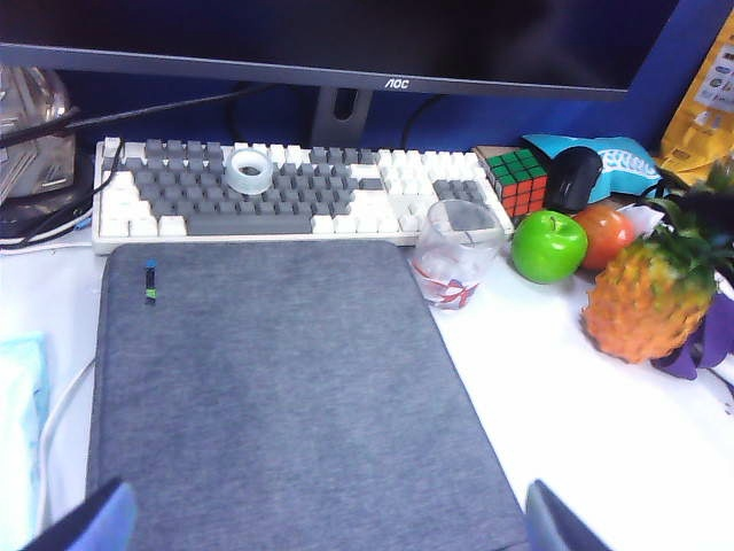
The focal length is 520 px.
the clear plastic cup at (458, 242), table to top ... 8.6cm.
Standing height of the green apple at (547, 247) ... 6.9cm.
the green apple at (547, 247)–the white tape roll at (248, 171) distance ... 32.9cm.
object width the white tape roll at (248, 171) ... 4.3cm.
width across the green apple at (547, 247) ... 7.7cm.
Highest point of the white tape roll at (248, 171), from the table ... 6.9cm.
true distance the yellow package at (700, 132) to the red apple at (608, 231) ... 33.1cm.
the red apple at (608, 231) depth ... 60.2cm.
